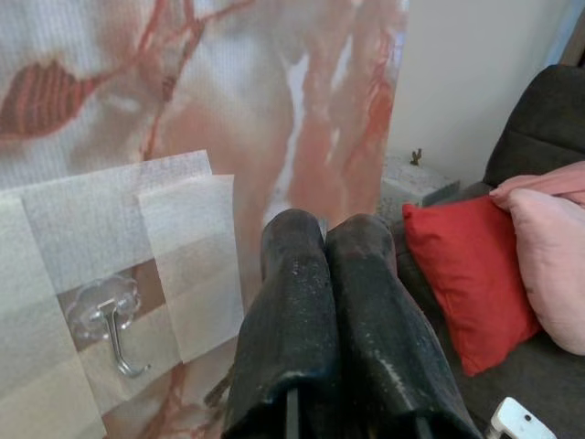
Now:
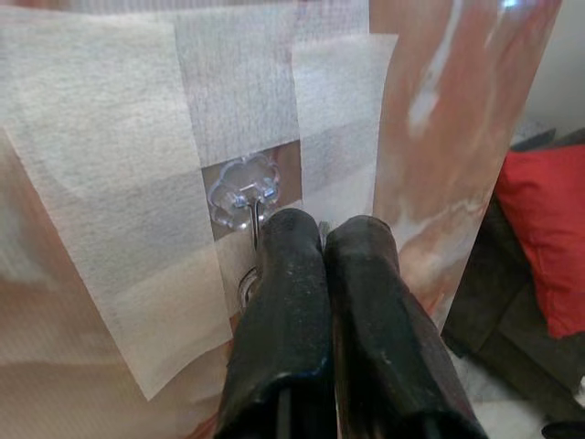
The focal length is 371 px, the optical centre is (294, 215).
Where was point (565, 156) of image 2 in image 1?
[459, 210]
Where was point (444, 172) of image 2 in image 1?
hidden
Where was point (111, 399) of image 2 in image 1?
out of view
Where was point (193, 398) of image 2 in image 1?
out of view
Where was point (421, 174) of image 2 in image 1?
hidden
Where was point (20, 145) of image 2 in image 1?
out of view
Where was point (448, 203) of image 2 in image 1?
hidden
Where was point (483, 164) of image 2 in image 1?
hidden
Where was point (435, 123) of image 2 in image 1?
hidden
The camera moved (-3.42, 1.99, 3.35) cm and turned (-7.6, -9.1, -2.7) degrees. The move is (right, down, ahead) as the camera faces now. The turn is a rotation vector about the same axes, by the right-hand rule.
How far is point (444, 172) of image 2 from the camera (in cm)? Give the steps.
Same point in image 1: hidden, so can't triangulate
Depth ~ 17.0 cm
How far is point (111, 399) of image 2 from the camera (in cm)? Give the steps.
Same point in image 1: out of view, so can't triangulate
Depth ~ 10.1 cm
